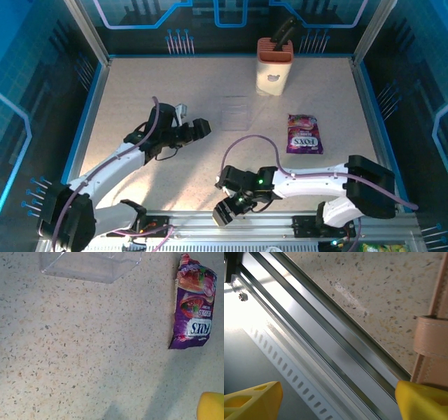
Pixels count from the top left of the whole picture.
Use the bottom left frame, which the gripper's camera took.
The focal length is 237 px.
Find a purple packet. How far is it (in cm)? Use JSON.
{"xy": [192, 302], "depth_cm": 39.3}
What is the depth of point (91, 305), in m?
0.280
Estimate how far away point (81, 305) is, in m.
0.269
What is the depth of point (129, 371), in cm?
32.7
